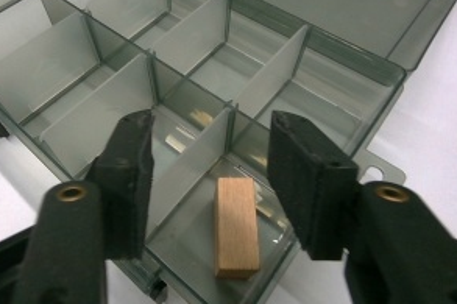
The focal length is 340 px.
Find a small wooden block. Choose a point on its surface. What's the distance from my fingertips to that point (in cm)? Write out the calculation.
Where the fingertips would meet: at (210, 136), depth ≈ 11.2 cm
Small wooden block: at (237, 248), depth ≈ 11.4 cm
Ahead = object depth − fingertip depth = 11.4 − 11.2 = 0.2 cm
Right of the fingertips ≈ 1.0 cm
Down from the fingertips ≈ 3.8 cm
Total distance = √(ahead² + right² + down²) = √(0.2² + 1.0² + 3.8²) = 3.9 cm
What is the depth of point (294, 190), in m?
0.074
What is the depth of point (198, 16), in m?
0.175
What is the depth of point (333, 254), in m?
0.067
